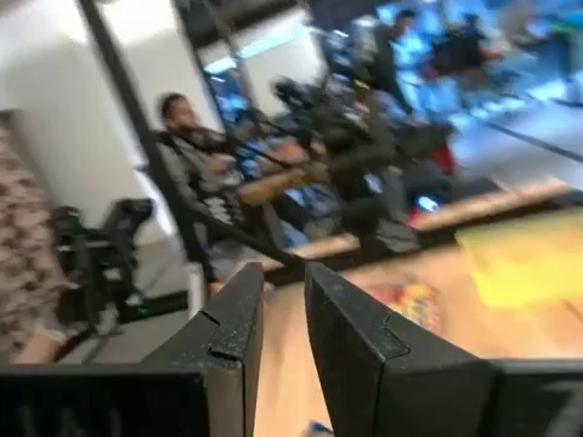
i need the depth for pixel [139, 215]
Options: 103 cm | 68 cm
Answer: 103 cm
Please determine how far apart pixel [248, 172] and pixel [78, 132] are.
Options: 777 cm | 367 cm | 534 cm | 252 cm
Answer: 252 cm
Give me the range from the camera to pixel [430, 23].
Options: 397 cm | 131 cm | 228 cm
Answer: 397 cm
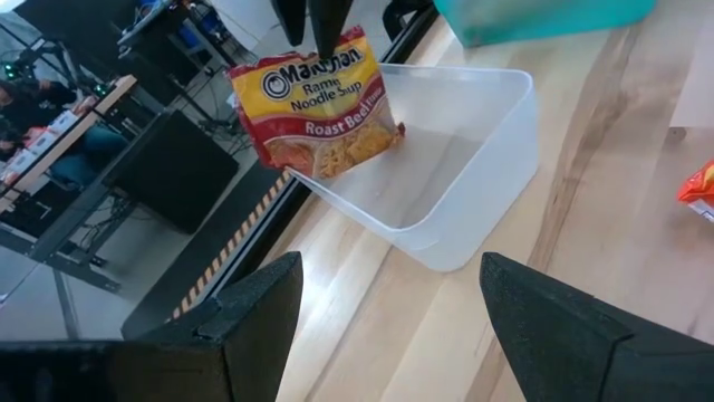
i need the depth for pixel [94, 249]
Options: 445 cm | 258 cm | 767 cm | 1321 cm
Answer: 258 cm
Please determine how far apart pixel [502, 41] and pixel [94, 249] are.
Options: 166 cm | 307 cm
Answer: 307 cm
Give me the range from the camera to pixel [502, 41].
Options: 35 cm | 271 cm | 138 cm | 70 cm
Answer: 35 cm
